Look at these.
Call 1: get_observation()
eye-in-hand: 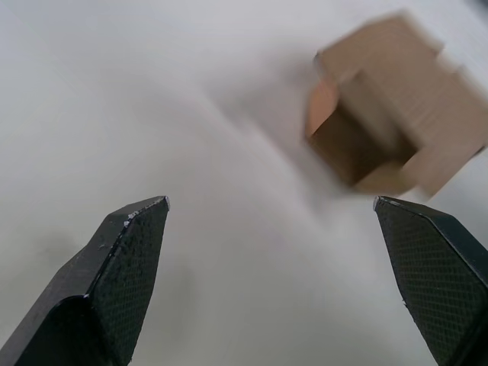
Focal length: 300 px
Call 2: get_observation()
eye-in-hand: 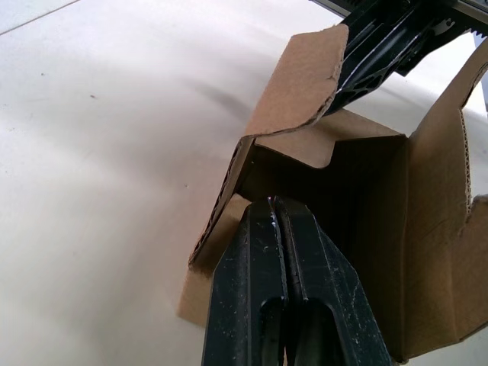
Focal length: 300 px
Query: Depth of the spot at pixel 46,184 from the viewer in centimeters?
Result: Approx. 13.7cm
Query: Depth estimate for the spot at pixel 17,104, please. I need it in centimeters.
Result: Approx. 16.3cm
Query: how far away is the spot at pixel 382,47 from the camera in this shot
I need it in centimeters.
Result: Approx. 12.0cm
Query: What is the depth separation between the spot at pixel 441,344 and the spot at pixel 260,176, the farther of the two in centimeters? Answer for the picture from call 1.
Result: Approx. 9.8cm
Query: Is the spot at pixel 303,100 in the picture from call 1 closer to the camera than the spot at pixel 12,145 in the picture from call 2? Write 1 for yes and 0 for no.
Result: 0
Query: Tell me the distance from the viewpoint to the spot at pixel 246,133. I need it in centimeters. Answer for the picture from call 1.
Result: Approx. 17.6cm
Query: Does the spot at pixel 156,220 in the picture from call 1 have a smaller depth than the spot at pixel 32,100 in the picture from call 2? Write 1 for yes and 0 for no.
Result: 1
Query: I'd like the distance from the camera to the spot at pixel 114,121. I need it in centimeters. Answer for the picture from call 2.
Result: Approx. 17.3cm
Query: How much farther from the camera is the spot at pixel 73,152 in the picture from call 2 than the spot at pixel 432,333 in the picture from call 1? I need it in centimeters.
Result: 8.3cm
